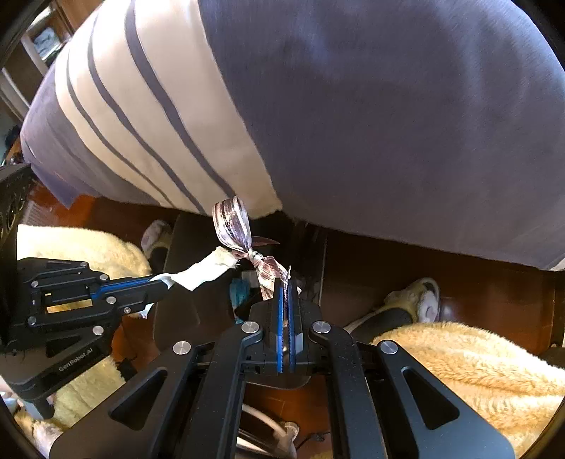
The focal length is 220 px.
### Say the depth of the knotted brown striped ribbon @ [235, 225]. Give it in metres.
Roughly 0.14 metres.

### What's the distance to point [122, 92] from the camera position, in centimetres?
I'd say 9 centimetres.

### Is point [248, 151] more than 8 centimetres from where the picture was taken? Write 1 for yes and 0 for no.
1

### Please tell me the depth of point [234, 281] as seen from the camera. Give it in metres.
About 0.42 metres.

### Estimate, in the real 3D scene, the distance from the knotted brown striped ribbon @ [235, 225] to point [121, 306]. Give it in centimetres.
I'd say 9 centimetres.

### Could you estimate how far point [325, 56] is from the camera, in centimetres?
Depth: 6 centimetres.

